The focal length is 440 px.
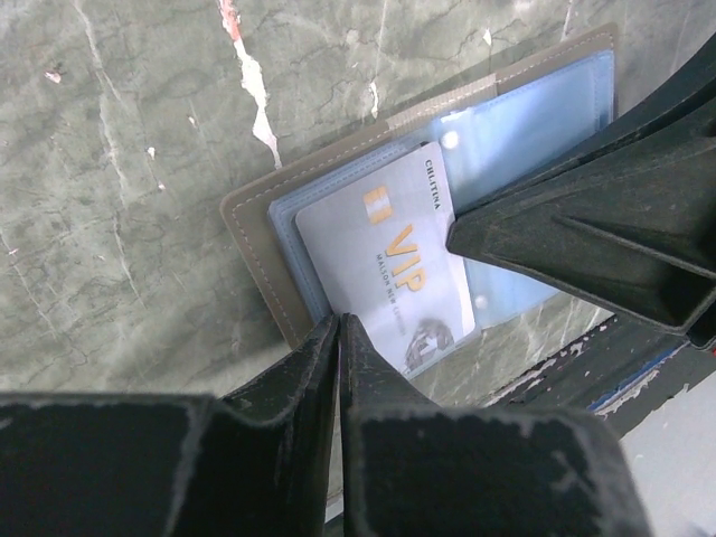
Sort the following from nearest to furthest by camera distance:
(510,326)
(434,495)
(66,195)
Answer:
(434,495) → (66,195) → (510,326)

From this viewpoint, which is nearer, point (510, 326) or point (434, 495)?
point (434, 495)

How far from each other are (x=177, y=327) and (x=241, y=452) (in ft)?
0.338

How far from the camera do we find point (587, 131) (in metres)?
0.173

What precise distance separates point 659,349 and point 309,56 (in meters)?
0.295

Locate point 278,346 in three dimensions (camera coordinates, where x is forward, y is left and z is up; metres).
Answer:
(0.154, 0.028, -0.026)

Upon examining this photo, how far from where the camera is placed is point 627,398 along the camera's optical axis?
0.289 m

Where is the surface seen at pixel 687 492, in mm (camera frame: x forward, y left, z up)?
(435, -332, -222)

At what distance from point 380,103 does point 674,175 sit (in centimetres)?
8.9

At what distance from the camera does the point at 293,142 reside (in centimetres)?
13.1

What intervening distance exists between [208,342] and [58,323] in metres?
0.042

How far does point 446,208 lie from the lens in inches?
6.12

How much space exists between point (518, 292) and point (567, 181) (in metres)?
0.074

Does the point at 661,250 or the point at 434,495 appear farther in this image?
the point at 661,250

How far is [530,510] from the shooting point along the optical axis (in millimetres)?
31

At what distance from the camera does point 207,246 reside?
5.13 inches

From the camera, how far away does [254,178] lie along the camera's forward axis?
0.130m

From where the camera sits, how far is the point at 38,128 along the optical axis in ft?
0.334

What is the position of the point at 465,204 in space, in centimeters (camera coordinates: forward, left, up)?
(15.9, -4.0, 2.4)

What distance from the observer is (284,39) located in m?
0.120

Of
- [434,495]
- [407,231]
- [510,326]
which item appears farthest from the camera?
[510,326]

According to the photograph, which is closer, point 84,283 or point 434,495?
point 434,495

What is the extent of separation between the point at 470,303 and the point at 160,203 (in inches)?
4.81
